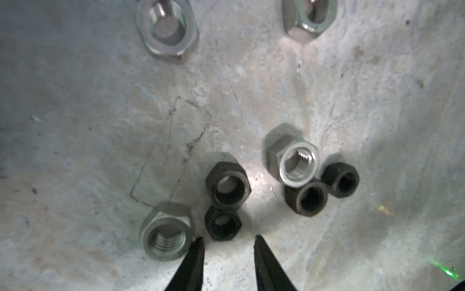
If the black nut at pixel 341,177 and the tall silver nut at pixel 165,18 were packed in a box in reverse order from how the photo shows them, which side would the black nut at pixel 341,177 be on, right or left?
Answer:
left
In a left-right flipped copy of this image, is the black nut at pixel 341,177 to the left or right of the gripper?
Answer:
left
